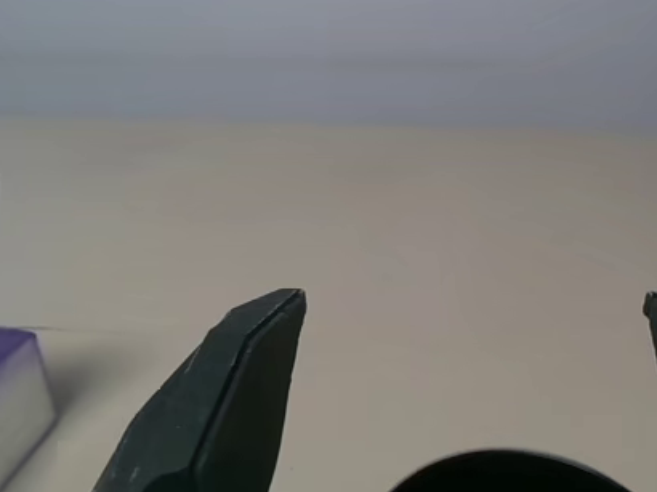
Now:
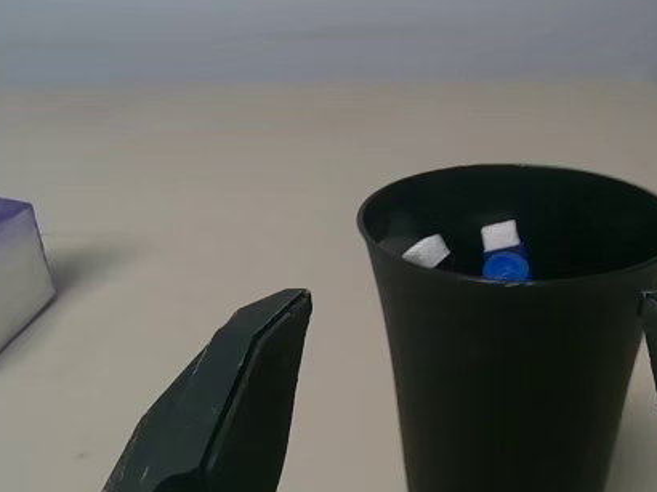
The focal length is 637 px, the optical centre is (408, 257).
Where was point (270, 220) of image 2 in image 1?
hidden
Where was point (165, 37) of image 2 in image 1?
[191, 57]
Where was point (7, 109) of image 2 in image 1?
[28, 142]
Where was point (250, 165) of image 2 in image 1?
[263, 242]
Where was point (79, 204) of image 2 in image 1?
[89, 285]
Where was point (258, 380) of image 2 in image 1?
on the gripper
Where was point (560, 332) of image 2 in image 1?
out of view
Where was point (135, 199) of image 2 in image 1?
[145, 283]
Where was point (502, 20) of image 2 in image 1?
[530, 59]
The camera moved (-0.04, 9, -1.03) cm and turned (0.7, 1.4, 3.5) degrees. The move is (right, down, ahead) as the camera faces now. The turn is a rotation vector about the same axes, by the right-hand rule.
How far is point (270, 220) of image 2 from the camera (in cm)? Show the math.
Match in image 1: hidden, so can't triangulate
Estimated depth ≈ 48.4 cm
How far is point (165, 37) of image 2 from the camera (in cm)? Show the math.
Match in image 1: (191, 57)
Lens distortion: small
Without the rotation = (191, 57) rotated by (-0.7, -1.4, -3.5) degrees = (163, 78)
Shift in y = 78 - 37 = 41 px
Pixels from centre = 78 - 257 = -179 px
Depth = (focal length · move down - pixels from centre · move ahead) / shift = (637 · 9 - (-179) · (-1.03)) / 41 = (5733 - 184.37) / 41 = 5548.63 / 41 = 135.3 cm
